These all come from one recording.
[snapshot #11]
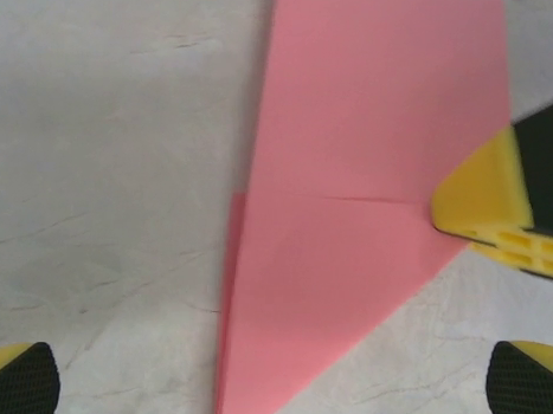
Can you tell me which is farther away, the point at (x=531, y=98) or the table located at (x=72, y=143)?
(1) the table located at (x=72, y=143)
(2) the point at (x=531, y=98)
(2)
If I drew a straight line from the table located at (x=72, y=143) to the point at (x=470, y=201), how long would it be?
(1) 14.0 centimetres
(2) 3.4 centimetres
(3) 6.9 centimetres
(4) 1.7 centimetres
(1)
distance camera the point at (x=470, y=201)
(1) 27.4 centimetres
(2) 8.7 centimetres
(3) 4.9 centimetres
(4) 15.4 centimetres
(4)
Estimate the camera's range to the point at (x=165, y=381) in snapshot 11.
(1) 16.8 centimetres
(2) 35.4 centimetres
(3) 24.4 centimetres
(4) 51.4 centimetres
(1)
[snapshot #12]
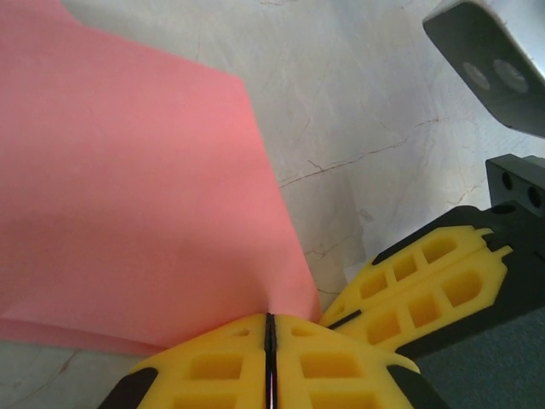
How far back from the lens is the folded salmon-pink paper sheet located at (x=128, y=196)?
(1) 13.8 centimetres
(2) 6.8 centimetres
(2)
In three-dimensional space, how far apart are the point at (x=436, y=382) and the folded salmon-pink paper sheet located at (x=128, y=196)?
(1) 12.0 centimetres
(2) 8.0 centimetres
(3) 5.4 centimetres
(2)
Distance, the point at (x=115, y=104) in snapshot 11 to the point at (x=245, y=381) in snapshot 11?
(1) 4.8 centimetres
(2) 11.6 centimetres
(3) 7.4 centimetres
(2)
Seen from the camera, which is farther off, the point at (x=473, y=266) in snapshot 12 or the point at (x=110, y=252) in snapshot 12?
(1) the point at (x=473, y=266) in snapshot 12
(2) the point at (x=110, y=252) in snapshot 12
(1)
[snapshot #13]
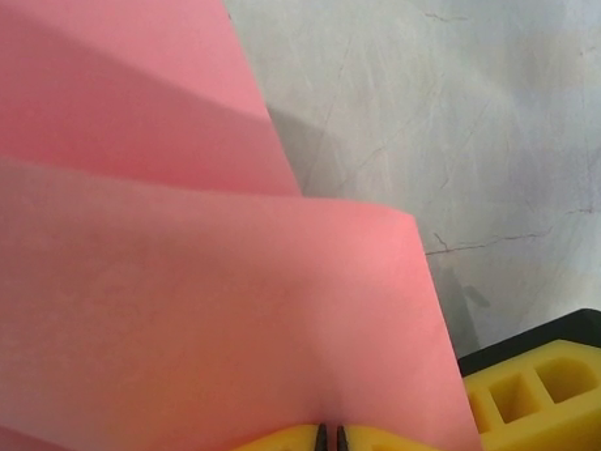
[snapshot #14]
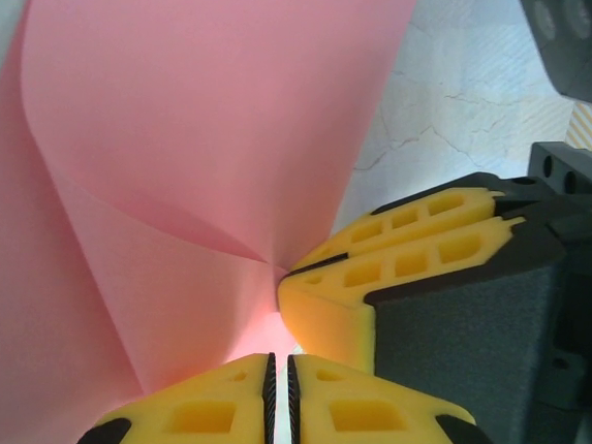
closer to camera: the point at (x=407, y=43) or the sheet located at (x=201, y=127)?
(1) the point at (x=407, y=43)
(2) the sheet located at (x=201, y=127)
(2)
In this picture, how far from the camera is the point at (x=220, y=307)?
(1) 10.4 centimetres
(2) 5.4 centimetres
(1)
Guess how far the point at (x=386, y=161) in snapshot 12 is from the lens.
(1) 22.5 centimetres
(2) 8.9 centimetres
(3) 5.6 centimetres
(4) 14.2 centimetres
(4)
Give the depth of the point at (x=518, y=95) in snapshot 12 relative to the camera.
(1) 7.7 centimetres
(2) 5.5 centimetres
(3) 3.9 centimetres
(1)
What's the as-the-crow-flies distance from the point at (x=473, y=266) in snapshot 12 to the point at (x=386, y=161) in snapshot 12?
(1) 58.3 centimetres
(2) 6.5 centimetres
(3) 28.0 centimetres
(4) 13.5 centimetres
(2)
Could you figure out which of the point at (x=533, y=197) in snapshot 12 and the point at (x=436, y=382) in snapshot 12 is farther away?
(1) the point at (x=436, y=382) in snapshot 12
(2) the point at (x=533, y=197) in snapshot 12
(2)
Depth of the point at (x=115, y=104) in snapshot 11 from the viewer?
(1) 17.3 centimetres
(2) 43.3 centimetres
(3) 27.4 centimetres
(1)
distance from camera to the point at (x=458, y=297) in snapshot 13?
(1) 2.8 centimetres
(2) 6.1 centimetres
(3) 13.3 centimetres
(3)
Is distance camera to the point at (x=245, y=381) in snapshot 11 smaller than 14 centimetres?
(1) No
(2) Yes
(1)
